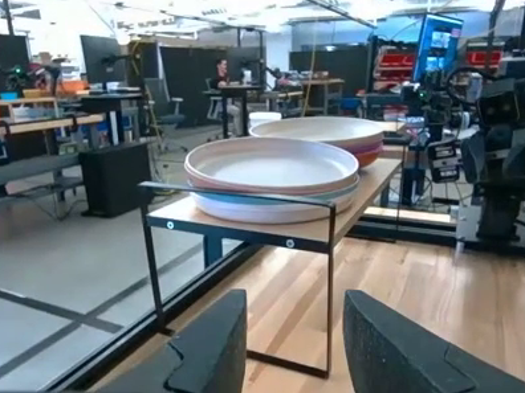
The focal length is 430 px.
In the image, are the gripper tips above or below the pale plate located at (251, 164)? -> In the image, the gripper tips are below the pale plate located at (251, 164).
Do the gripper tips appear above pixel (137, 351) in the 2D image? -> Yes.
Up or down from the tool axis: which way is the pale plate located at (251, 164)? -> You'd move down.
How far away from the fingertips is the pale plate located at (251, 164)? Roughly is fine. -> Looks like 41 cm.
